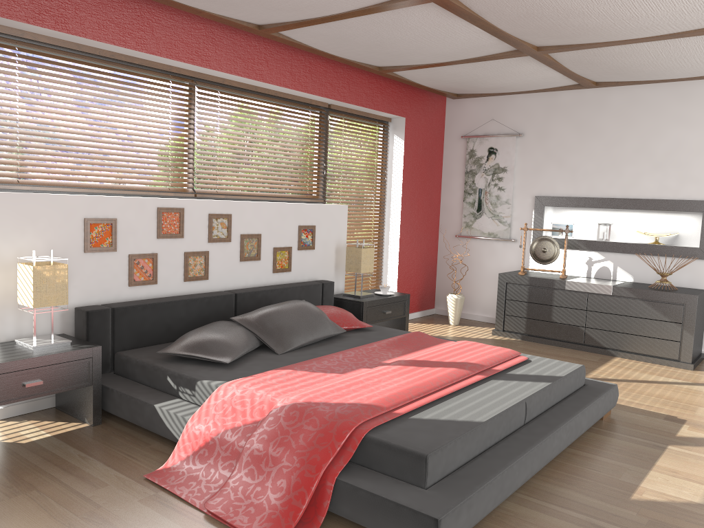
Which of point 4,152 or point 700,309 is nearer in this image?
point 4,152

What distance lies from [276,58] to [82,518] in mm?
3524

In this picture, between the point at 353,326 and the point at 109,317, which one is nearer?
the point at 109,317

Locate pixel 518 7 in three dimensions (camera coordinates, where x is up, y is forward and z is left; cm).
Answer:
(144, 343, -93)

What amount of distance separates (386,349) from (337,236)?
5.94 feet

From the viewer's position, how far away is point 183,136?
430 centimetres

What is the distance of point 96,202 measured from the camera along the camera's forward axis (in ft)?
11.7

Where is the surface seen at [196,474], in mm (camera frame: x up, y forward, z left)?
(-892, 2591, 659)

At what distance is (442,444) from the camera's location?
235 cm

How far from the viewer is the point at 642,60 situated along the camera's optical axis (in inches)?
173

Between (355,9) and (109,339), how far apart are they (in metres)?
2.41

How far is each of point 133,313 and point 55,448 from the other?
0.92m

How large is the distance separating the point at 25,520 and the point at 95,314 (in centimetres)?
136

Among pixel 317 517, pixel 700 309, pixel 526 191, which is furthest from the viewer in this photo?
pixel 526 191

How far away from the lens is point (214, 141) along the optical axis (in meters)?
4.60

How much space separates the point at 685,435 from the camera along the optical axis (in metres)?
3.43

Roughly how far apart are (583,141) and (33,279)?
16.1ft

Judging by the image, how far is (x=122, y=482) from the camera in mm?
2590

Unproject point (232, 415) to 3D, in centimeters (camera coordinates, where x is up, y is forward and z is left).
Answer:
(-68, 272, 54)

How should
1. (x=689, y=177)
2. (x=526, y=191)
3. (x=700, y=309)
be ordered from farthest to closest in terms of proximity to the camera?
(x=526, y=191)
(x=689, y=177)
(x=700, y=309)

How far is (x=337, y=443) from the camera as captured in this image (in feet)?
7.80

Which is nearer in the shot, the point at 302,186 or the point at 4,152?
the point at 4,152

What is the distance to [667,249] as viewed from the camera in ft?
17.9
